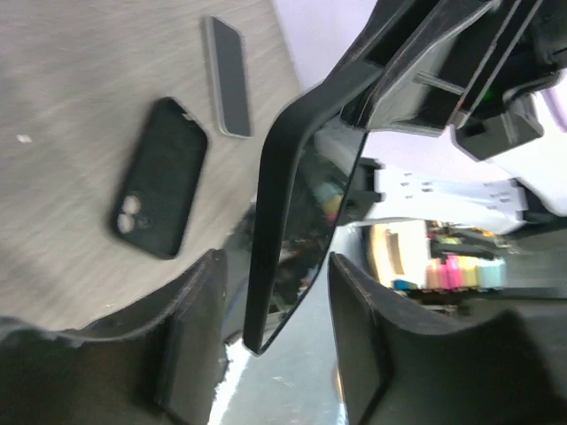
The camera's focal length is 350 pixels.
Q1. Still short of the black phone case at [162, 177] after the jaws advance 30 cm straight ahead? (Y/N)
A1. N

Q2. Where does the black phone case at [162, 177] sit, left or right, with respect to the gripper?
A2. left

